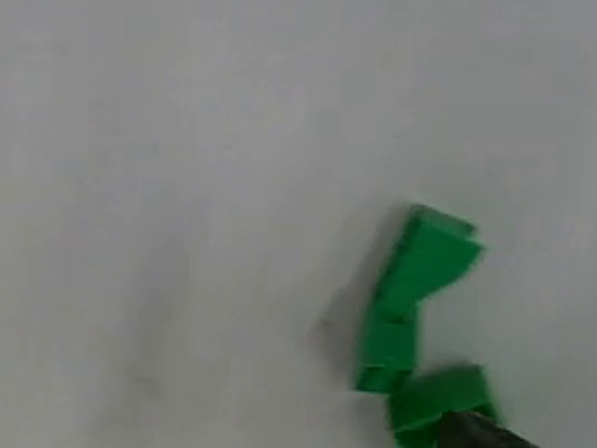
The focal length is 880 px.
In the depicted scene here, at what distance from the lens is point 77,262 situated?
272mm

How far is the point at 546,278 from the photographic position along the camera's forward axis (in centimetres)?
27.0

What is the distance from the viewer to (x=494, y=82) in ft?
0.81

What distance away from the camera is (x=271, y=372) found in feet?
0.94

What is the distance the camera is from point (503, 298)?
0.27 metres

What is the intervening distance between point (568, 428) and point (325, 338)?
0.279 ft

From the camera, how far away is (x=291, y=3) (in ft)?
0.79

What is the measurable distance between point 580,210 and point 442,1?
71 millimetres

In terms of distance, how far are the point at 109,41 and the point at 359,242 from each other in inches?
3.61

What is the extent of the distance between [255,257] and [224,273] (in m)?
0.01

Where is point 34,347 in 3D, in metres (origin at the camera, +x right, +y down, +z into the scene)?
(-0.088, 0.041, 0.285)

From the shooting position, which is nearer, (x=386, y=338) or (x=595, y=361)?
(x=386, y=338)

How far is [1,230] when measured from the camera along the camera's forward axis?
0.27 metres

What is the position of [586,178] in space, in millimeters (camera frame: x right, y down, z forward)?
(79, -12, 258)

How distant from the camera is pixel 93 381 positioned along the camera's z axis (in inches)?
11.36

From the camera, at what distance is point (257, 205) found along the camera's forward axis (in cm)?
26.4

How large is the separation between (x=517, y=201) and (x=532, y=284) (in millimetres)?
27

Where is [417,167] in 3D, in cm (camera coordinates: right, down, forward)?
(3.3, -1.5, 25.8)

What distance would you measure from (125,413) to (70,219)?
7.2cm

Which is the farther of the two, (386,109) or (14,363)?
(14,363)

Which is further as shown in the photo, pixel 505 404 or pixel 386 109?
pixel 505 404
